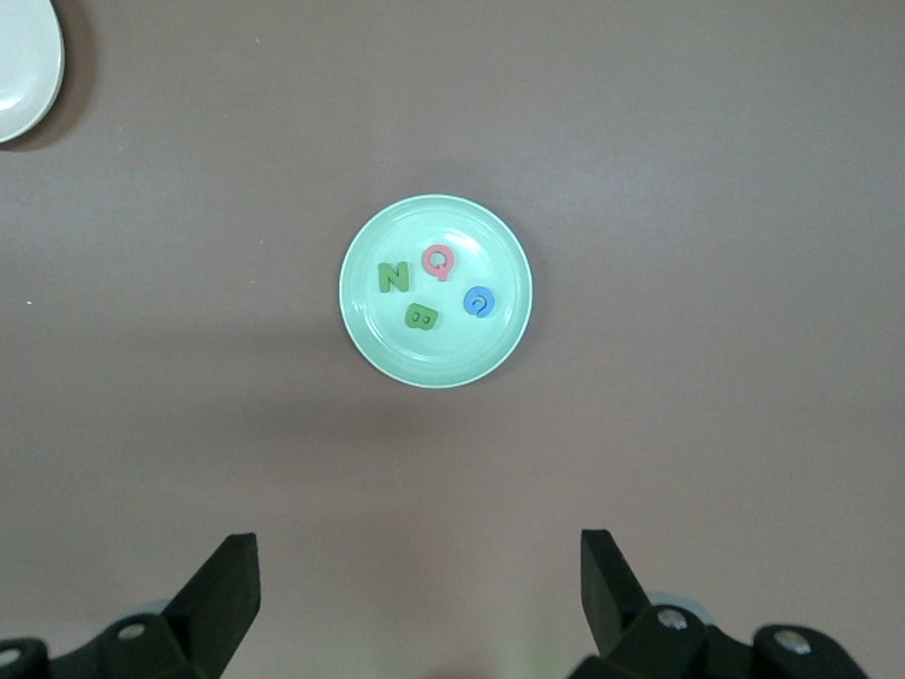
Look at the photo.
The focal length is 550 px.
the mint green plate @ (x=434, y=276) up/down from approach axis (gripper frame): 8.0 centimetres up
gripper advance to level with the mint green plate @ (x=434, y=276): 42.8 centimetres
